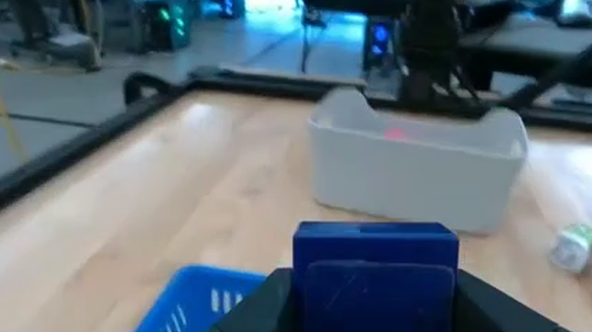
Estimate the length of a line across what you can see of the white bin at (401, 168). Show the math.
Real span ≈ 17.8 cm
Edges: (312, 146), (516, 175)
Apparent span = √((516 − 312)² + (175 − 146)²) = 206 px
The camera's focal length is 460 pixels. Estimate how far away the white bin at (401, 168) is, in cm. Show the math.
Distance = focal length × real span / apparent span = 460 × 17.8 / 206 = 39.7 cm
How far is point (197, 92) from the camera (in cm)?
76.5
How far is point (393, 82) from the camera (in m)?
0.808
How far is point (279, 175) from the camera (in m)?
0.509
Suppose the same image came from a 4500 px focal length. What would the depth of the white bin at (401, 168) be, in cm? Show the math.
Distance = focal length × real span / apparent span = 4500 × 17.8 / 206 = 388.8 cm
